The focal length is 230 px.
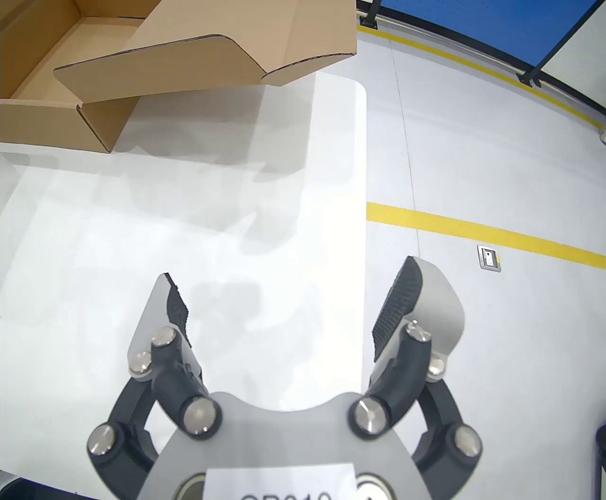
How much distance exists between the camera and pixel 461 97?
123.4 cm

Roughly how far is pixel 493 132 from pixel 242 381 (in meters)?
1.667

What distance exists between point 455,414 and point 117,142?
38.4cm

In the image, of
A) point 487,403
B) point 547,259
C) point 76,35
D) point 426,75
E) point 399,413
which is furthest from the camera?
point 426,75

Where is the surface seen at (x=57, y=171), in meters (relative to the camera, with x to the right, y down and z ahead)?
(-0.288, -0.088, 0.254)

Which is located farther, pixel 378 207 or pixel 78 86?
pixel 378 207

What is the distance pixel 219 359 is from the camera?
20.7 centimetres

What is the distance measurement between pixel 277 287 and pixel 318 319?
5.3 centimetres

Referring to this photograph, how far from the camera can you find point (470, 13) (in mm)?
1130

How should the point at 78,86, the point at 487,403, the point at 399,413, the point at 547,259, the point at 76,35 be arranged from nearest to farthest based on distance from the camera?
the point at 399,413
the point at 78,86
the point at 76,35
the point at 487,403
the point at 547,259

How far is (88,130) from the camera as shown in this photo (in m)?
0.236

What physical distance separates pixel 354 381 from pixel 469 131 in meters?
1.467

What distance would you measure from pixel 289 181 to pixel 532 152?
5.500 ft

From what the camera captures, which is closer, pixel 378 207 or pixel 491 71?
pixel 378 207

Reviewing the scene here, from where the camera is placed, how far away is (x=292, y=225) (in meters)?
0.264

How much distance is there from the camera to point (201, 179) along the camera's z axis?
10.62 inches

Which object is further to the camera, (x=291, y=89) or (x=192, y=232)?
(x=291, y=89)

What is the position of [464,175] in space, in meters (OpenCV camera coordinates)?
(0.791, -0.334, 1.060)

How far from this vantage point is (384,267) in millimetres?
880

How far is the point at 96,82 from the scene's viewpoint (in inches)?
7.39

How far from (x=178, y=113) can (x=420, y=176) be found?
1027 mm

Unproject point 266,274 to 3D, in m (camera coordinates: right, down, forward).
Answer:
(-0.033, 0.031, 0.240)

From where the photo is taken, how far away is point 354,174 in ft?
0.986
